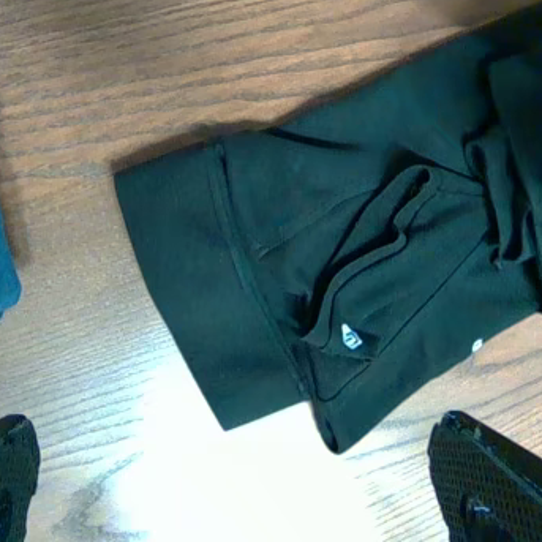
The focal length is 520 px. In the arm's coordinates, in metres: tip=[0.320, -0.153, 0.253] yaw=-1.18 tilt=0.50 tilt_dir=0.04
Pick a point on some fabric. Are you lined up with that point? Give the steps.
Fabric: at (343, 233)
Going straight down, the gripper lands at: (163, 311)
Error right in the picture ≈ 0.121 m
Error up in the picture ≈ 0.054 m
Picture right, in the arm's axes = (cos(yaw), sin(yaw)) = (cos(-1.18), sin(-1.18)) = (0.381, -0.925)
Picture up, in the arm's axes = (-sin(yaw), cos(yaw)) = (0.925, 0.381)
Move = error right * picture right + error up * picture up = 0.121 * (0.381, -0.925) + 0.054 * (0.925, 0.381) = (0.096, -0.091) m
Goal = tip + move = (0.320, -0.153) + (0.096, -0.091) = (0.416, -0.244) m
Length of the move = sqrt(0.096^2 + (-0.091)^2) = 0.132 m
Lined up (within 0.02 m)? 0.132 >= 0.02, so no
